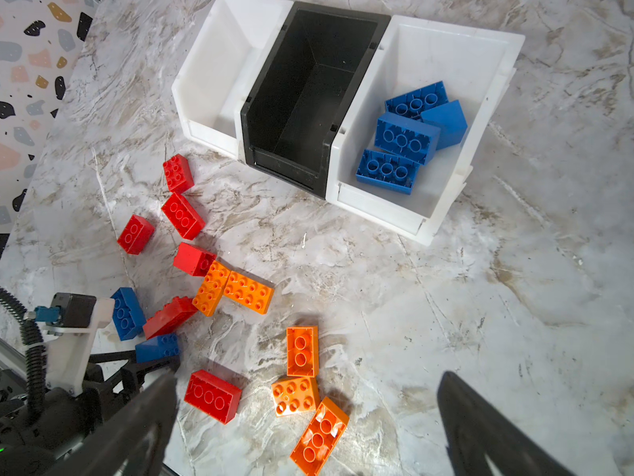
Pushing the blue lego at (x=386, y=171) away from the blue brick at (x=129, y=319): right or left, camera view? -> right
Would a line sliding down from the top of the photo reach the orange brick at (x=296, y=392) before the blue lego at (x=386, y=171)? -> no
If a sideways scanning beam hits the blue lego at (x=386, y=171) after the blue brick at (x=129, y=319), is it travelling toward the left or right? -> right
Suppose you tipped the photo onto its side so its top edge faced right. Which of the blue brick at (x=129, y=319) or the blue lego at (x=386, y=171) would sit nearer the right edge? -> the blue lego
